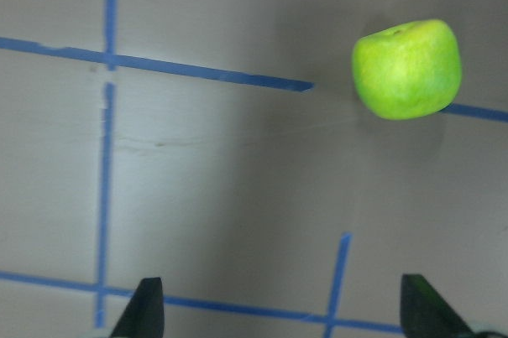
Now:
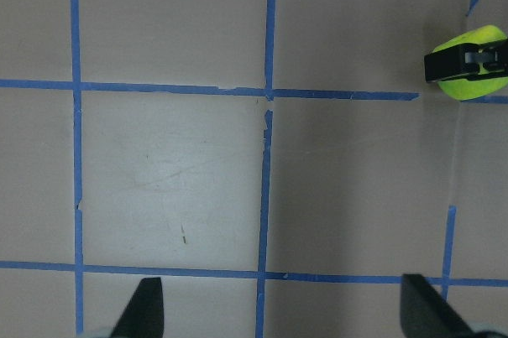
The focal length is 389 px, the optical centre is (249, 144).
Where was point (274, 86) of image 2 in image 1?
[118, 51]
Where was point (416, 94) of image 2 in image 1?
[310, 84]
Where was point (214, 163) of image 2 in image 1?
[35, 147]
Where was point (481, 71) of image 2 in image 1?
moved
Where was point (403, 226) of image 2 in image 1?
[279, 252]
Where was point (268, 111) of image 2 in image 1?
[108, 84]
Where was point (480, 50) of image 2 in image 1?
moved
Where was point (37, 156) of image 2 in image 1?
out of view
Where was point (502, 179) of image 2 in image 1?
[413, 208]
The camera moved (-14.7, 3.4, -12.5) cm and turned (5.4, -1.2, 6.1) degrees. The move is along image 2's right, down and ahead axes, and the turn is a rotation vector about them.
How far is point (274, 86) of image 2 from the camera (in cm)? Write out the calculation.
Same point in image 1: (118, 51)
Lens distortion: small
With the camera's turn undone = (118, 51) rotated by (-5.4, 1.2, -6.1) degrees = (122, 103)
Parallax in x = 122 - 274 = -152 px
Pixels from centre = 122 - 249 = -127 px
Depth = (focal length * move right - pixels from centre * move ahead) / parallax = (389 * (-14.7) - (-127) * (-12.5)) / (-152) = (-5718.3 - 1587.5) / (-152) = -7305.8 / (-152) = 48.1 cm
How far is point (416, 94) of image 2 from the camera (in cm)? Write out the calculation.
Same point in image 1: (310, 84)
Lens distortion: small
With the camera's turn undone = (310, 84) rotated by (-5.4, 1.2, -6.1) degrees = (313, 114)
Parallax in x = 313 - 416 = -103 px
Pixels from centre = 313 - 249 = 64 px
Depth = (focal length * move right - pixels from centre * move ahead) / parallax = (389 * (-14.7) - 64 * (-12.5)) / (-103) = (-5718.3 - (-800)) / (-103) = -4918.3 / (-103) = 47.8 cm
